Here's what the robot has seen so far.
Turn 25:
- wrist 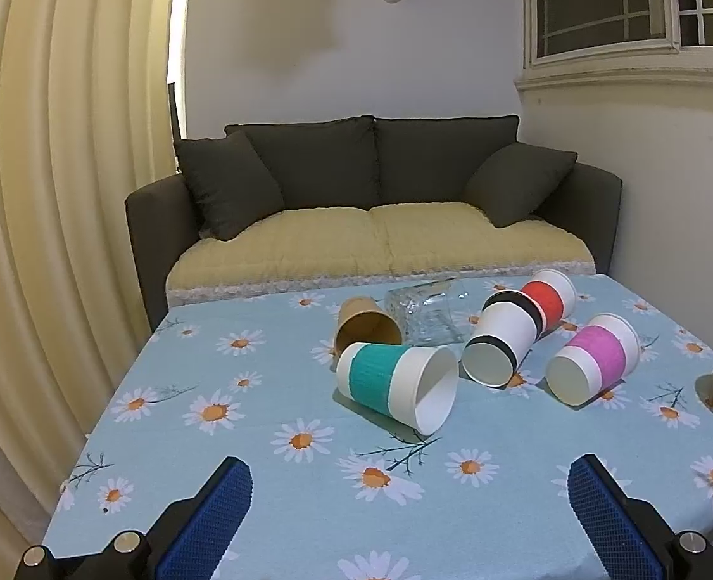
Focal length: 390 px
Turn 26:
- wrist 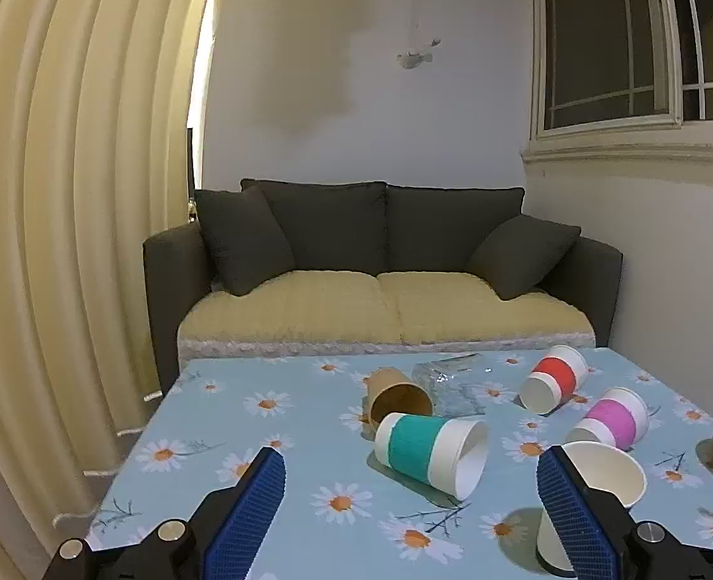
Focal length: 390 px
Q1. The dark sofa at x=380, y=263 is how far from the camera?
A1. approximately 57.1 in

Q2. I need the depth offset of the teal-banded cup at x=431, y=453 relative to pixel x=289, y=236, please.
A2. approximately -41.6 in

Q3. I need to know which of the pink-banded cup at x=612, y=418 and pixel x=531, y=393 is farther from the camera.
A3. pixel x=531, y=393

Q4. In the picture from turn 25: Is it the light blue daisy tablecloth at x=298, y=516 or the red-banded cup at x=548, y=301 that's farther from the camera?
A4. the red-banded cup

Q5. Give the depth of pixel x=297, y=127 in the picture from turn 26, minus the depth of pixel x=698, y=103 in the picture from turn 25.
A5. 37.3 in

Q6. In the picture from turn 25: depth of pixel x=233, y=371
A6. approximately 16.7 in

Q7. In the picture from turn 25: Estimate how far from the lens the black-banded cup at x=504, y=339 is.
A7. approximately 13.9 in

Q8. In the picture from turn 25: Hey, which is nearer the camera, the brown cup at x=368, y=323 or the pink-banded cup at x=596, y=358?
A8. the pink-banded cup

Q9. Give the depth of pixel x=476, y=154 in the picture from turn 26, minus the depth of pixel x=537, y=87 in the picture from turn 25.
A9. 10.5 in

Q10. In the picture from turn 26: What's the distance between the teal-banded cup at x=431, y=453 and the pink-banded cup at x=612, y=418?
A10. approximately 7.9 in

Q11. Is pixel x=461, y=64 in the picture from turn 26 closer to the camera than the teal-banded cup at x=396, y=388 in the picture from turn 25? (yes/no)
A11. no

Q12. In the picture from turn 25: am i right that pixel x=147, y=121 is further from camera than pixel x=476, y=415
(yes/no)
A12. yes

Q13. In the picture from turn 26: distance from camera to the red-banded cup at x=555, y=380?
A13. approximately 17.1 in

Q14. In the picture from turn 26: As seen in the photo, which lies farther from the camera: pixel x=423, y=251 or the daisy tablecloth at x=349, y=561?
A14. pixel x=423, y=251

